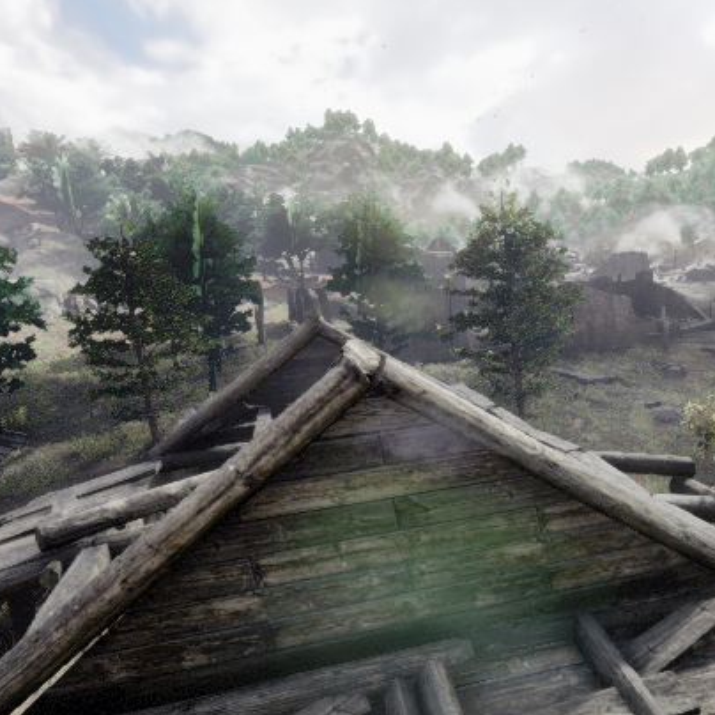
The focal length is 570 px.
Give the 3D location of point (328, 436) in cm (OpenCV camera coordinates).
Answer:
(-26, 77, 555)

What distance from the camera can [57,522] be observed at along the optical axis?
9777 mm

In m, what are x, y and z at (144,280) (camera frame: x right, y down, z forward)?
(-8.35, -3.02, 23.41)

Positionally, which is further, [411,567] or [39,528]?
[39,528]

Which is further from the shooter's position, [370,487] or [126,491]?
[126,491]

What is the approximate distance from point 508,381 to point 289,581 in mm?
32821

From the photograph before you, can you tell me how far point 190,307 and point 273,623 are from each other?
96.9ft

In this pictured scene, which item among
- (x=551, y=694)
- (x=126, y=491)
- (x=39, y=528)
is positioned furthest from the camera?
(x=126, y=491)

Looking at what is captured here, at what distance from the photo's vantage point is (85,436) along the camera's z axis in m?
27.5

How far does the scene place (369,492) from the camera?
18.6 feet

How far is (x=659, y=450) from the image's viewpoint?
22.8 meters

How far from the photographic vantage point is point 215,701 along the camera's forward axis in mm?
5531

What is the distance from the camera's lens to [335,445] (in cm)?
556

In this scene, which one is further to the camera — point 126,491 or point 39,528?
point 126,491

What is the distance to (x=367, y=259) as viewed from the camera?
102 feet

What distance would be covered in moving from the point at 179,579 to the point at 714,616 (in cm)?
558

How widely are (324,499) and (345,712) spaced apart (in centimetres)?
190

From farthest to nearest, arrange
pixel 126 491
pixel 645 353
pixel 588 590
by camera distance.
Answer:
1. pixel 645 353
2. pixel 126 491
3. pixel 588 590

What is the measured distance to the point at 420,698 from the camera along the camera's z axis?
537cm

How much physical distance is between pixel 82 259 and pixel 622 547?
286 ft

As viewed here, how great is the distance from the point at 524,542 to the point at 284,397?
14.1 m

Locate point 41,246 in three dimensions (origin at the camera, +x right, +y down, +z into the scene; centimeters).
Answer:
(-4250, -1492, 8153)

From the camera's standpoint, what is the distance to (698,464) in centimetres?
2132
